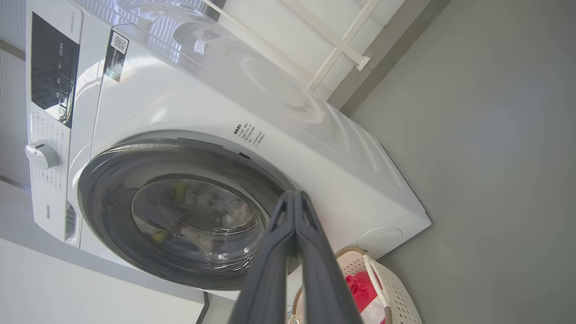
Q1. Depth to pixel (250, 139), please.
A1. 34.8 centimeters

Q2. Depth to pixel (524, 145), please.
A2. 38.9 centimeters

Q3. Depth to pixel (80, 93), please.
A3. 32.3 centimeters

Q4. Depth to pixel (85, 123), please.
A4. 34.7 centimeters

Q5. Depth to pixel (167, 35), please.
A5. 33.8 centimeters

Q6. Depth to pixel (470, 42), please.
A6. 63.7 centimeters

